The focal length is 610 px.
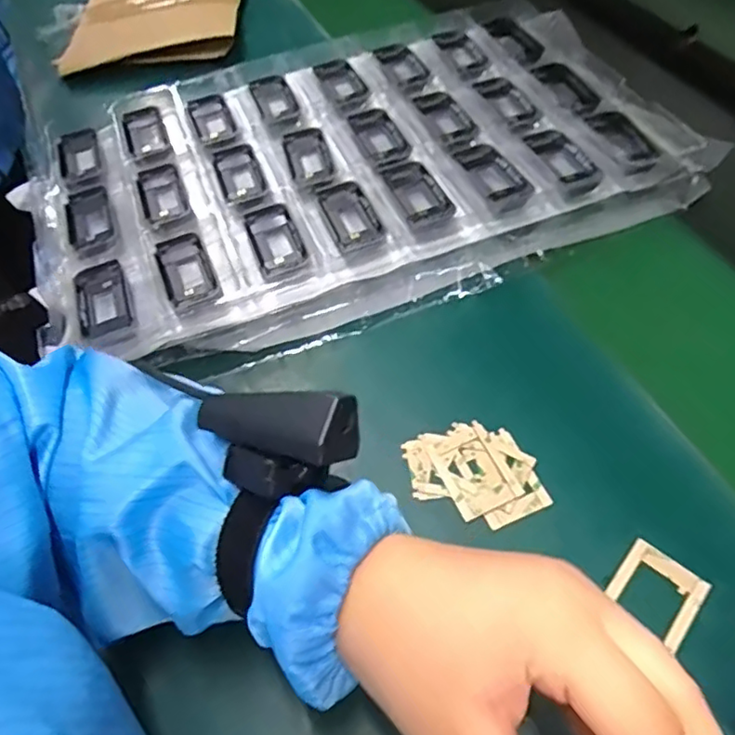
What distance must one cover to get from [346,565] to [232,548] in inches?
2.32

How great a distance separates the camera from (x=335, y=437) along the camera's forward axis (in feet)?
0.838

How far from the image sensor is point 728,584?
0.331 metres

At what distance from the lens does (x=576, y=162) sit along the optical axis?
0.480m

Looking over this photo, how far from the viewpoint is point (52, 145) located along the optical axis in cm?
53.0

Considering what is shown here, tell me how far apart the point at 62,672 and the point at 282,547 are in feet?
0.297

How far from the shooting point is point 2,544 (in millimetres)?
249

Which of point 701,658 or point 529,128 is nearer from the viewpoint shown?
point 701,658

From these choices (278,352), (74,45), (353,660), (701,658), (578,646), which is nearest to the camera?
(578,646)

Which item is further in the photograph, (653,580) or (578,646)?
(653,580)

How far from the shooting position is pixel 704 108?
0.762m

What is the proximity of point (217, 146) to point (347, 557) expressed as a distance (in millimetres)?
400

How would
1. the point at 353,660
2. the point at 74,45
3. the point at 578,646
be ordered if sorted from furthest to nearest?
the point at 74,45 > the point at 353,660 > the point at 578,646

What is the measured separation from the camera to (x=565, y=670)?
0.643ft

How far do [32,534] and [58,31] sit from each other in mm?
704

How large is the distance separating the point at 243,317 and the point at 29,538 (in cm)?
20.7

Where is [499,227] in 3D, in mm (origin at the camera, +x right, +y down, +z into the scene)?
(99, -106, 453)

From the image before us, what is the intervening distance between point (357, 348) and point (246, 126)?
0.779 feet

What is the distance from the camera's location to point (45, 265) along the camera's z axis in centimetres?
44.4

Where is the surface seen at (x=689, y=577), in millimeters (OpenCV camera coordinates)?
(172, 112, 333)

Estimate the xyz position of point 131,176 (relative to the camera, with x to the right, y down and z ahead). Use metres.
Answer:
(-0.200, -0.162, 0.505)

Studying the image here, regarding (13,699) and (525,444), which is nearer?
(13,699)

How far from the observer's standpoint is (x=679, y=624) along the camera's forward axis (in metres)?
0.323
